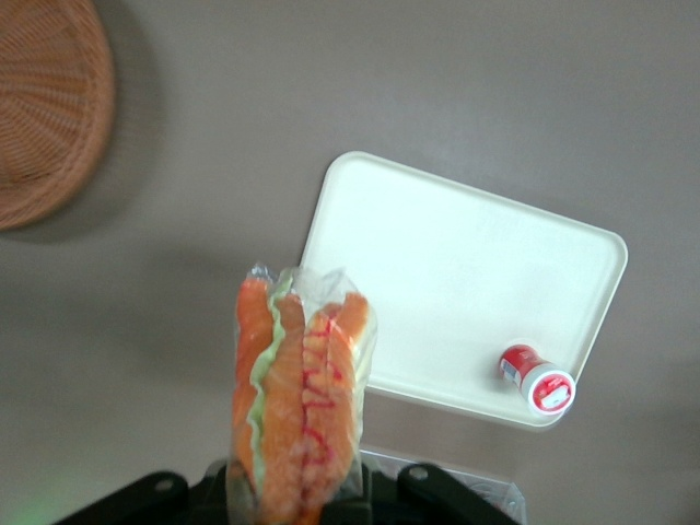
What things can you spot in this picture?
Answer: wrapped sandwich rolls, white tray, small red-and-white container, wicker basket, clear plastic container
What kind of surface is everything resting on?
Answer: a plain grey surface
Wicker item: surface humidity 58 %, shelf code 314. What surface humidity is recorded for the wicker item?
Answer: The wicker item's recorded surface humidity is 58 %.
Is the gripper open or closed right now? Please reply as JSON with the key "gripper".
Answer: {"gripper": "closed"}
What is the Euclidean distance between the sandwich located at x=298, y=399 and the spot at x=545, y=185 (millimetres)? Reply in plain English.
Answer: 475 millimetres
